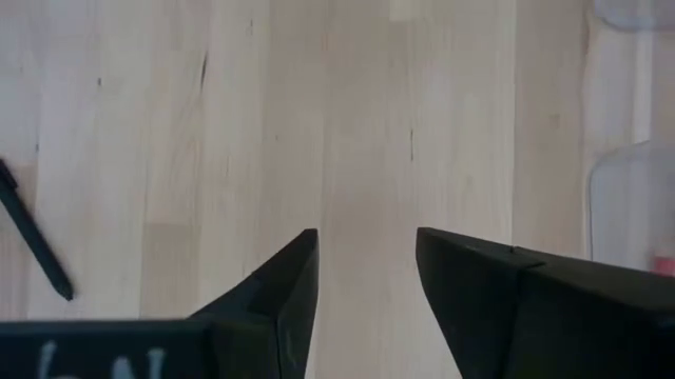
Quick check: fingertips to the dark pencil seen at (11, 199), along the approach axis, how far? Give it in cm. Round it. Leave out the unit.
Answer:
16
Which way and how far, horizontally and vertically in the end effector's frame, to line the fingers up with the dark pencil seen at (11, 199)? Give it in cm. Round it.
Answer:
27 to the left and 5 down
